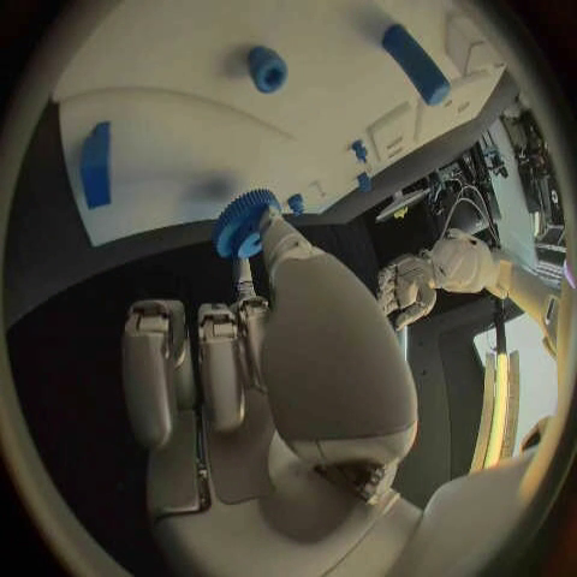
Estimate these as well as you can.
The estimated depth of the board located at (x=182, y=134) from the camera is 6.5 cm.
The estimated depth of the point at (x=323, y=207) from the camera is 34.6 cm.
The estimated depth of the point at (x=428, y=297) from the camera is 24.3 cm.
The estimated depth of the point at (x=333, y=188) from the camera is 25.9 cm.
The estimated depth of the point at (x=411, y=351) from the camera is 193.3 cm.
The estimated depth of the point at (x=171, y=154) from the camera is 7.3 cm.
